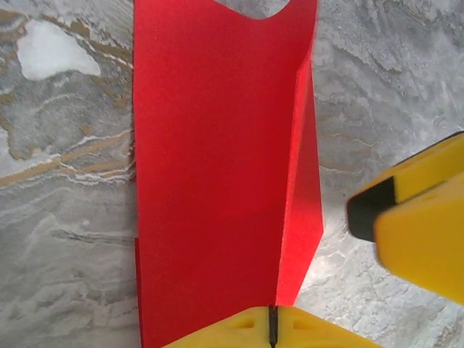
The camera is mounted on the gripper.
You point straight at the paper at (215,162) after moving 0.022 m left and 0.026 m up.
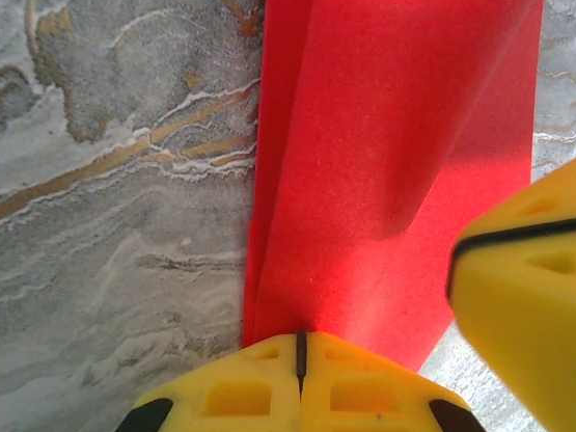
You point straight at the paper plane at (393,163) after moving 0.021 m right and 0.041 m up.
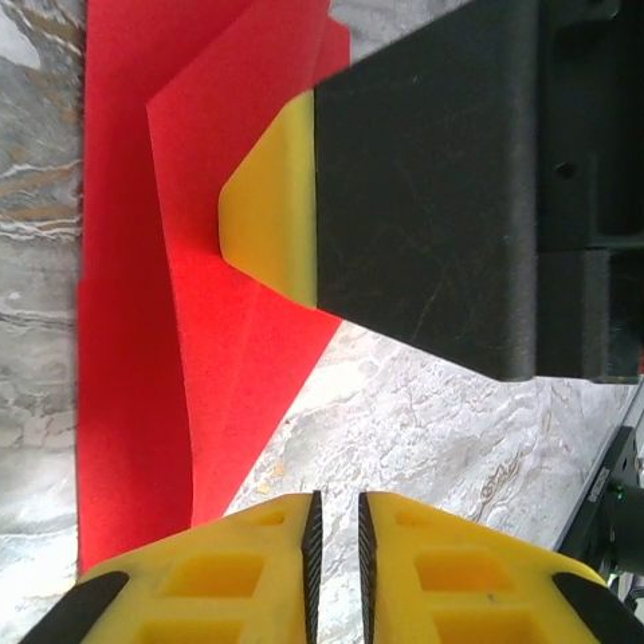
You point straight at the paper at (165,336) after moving 0.043 m left and 0.013 m up.
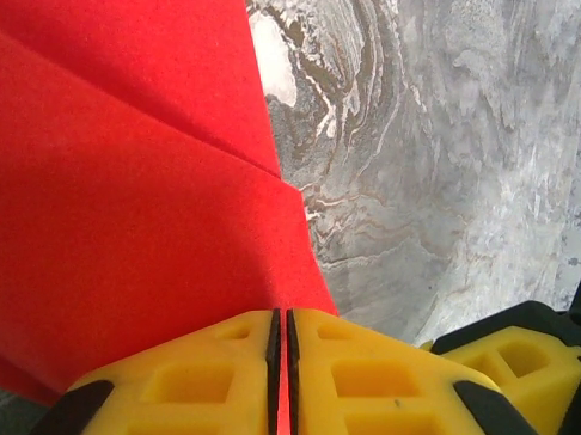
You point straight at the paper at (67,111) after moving 0.028 m left and 0.051 m up.
